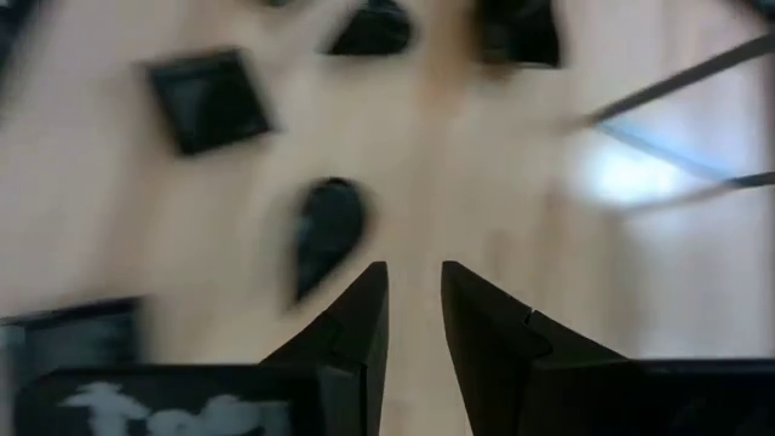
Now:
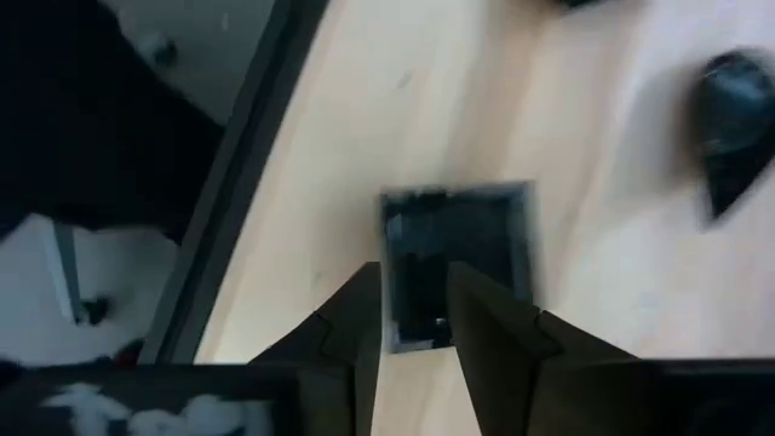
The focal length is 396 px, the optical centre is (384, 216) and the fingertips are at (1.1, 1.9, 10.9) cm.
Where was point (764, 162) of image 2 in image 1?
[336, 261]
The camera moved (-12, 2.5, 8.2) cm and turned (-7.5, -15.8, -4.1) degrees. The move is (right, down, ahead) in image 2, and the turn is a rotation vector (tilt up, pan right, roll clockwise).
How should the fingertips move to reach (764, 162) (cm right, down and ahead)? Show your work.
Same point in image 1: (336, 261)
Lens distortion: small
With the camera's turn undone = (336, 261) rotated by (7.5, 15.8, 4.1) degrees = (445, 209)
Disparity in x = 445 - 764 = -319 px
Pixels from centre = 445 - 384 = 61 px
Depth = (focal length × move right - pixels from centre × move ahead) / disparity = (396 × (-12) - 61 × 8.2) / (-319) = (-4752 - 500.2) / (-319) = -5252.2 / (-319) = 16.5 cm
Right of the camera ≈ 16.1 cm
Down from the camera ≈ -2.3 cm
Offset = (right, down, depth) - fingertips = (16.1, -2.3, 16.5) - (1.1, 1.9, 10.9) = (15.0, -4.2, 5.6) cm
Between the fingers? no
